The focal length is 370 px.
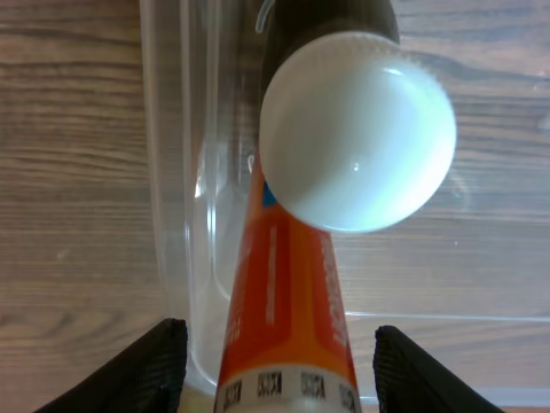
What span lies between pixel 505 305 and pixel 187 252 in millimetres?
208

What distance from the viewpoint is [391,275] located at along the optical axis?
224 mm

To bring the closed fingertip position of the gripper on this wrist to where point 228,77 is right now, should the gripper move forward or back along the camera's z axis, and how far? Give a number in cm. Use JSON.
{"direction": "forward", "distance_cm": 6.5}

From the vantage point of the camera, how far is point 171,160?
0.590 ft

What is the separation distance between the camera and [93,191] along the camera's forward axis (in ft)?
0.615

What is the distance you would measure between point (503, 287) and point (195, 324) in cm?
19.9

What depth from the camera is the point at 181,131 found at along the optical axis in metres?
0.172

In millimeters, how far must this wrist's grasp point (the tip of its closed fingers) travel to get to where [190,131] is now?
110

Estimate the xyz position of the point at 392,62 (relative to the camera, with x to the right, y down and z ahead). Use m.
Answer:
(0.015, -0.019, 0.049)

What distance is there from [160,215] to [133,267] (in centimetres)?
4.2

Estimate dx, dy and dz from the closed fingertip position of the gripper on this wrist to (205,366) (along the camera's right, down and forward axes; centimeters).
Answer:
(-4.9, 7.9, 16.8)

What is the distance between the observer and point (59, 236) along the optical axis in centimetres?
20.2

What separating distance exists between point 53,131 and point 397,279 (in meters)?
0.201

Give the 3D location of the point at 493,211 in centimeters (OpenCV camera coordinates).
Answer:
(12.0, 0.3, 20.2)

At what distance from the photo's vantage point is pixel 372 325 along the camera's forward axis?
0.247 m

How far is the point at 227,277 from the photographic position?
0.220 metres

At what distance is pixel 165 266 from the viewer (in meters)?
0.215

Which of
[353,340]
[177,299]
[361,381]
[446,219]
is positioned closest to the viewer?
[446,219]

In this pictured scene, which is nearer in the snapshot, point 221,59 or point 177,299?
point 221,59

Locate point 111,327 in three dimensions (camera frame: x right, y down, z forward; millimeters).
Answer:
(-106, 78, 240)

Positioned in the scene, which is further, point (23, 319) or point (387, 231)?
point (23, 319)

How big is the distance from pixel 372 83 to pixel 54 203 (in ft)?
0.623

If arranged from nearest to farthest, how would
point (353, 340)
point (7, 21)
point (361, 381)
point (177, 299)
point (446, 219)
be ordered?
point (7, 21) < point (446, 219) < point (177, 299) < point (353, 340) < point (361, 381)

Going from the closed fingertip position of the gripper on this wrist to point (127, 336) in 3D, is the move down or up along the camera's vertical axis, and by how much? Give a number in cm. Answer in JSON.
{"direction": "down", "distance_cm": 5.2}

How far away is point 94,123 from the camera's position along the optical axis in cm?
16.9

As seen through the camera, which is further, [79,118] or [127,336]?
[127,336]

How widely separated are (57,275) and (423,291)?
22.1 cm
